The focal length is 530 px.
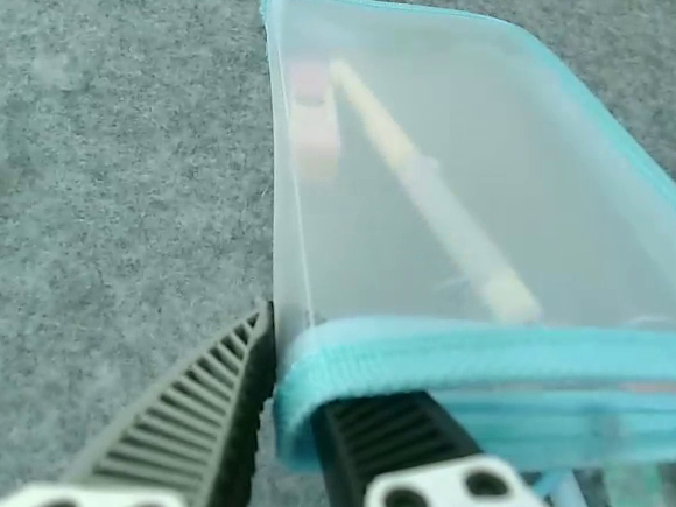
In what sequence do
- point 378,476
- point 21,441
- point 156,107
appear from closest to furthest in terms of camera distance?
point 378,476
point 21,441
point 156,107

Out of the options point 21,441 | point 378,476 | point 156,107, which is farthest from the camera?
point 156,107

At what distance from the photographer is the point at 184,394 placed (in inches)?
3.74

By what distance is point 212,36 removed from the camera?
0.765 ft

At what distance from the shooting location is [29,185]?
0.204 m

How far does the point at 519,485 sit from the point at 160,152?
18.5cm

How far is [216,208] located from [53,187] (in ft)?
0.208

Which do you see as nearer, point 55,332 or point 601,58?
point 55,332

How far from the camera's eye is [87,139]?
0.213m

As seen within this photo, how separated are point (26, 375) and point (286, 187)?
11.4 cm

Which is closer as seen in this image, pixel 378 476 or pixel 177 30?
pixel 378 476

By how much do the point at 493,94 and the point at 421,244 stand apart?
84 millimetres

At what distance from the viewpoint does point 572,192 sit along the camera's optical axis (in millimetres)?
221

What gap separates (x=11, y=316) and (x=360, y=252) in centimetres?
12.8

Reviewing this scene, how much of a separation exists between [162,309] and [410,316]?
9.1cm

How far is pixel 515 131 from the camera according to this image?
23.1cm

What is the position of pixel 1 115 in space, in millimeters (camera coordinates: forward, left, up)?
(213, 136, 56)

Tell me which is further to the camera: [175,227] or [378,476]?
[175,227]

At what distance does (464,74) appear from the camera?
0.793 ft

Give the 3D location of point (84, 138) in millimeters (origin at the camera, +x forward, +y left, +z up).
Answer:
(213, 102, 46)

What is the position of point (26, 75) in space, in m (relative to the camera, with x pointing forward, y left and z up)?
(0.220, 0.130, 0.074)

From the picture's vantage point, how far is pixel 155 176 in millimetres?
209

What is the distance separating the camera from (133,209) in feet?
0.671
